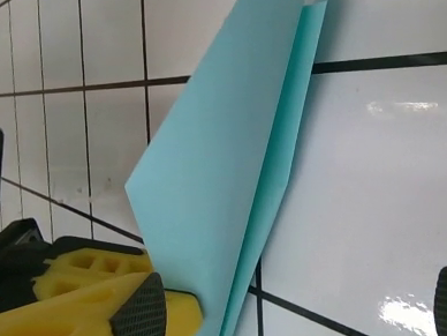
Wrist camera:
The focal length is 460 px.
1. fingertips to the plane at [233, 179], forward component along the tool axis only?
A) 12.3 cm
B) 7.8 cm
B
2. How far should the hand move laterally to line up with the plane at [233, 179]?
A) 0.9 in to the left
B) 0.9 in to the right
A
